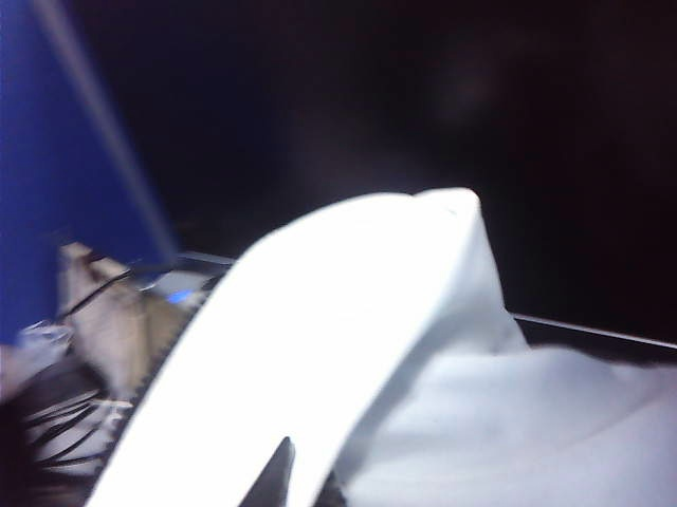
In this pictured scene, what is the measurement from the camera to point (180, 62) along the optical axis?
1.258 ft

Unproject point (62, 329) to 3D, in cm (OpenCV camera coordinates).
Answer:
(-35.9, 9.8, 61.7)

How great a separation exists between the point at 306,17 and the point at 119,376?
479 millimetres

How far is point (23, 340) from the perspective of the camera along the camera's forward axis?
23.19 inches

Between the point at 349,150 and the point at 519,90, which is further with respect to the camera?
the point at 349,150

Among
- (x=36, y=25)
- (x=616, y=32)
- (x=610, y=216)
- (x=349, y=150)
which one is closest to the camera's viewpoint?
(x=616, y=32)

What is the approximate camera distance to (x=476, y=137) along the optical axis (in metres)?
0.305

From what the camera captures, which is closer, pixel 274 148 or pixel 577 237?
pixel 577 237

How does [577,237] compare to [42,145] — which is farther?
[42,145]

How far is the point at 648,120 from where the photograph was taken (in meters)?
0.255

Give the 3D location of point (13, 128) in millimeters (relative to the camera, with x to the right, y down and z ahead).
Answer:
(-380, -142, 553)

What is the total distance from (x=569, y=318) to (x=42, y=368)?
576 mm

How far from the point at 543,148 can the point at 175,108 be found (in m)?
0.300

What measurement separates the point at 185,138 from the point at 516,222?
0.956ft

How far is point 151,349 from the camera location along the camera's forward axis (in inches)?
20.90

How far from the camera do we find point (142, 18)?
37.6cm

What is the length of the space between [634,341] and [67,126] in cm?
64.4

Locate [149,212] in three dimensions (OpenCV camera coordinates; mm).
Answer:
(-274, -55, 678)

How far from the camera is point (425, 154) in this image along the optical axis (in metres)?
0.329

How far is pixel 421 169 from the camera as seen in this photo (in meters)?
0.337

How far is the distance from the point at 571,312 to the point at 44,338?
586 mm

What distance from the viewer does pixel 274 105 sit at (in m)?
0.365

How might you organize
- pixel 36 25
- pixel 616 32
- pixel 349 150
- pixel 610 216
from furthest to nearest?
pixel 36 25
pixel 349 150
pixel 610 216
pixel 616 32
